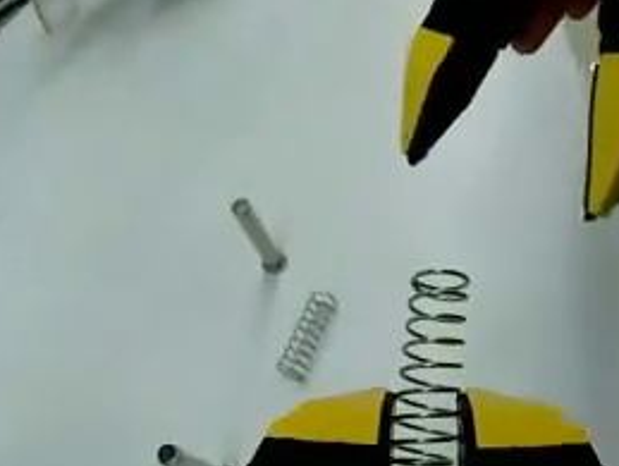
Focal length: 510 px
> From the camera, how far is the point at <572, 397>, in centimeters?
21.7 centimeters.
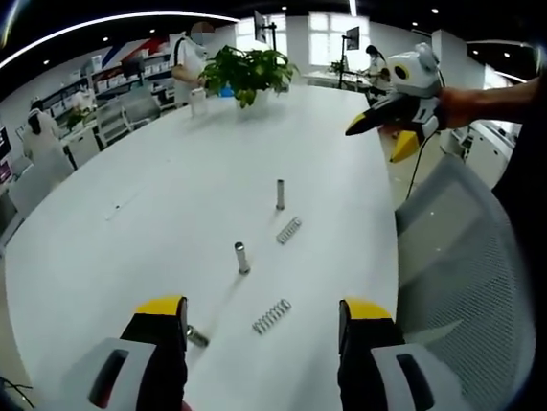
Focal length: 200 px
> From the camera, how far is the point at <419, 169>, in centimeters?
199.9 centimeters.
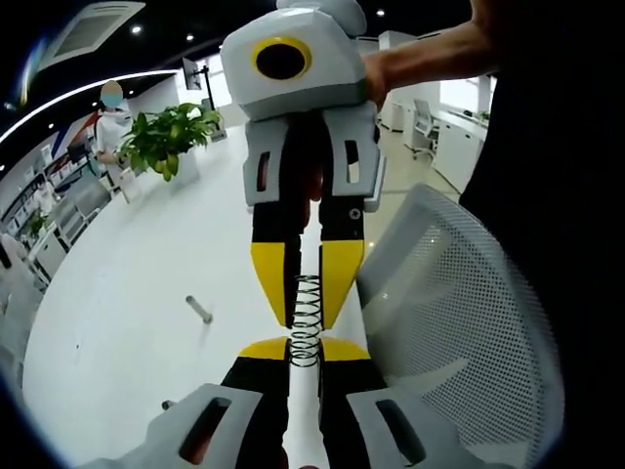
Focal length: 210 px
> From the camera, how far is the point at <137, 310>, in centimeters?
27.6 centimeters.
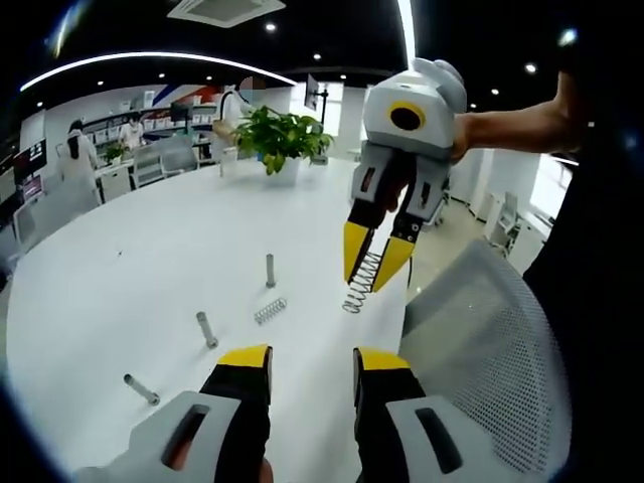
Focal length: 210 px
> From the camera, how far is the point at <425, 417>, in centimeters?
4.7 centimeters.
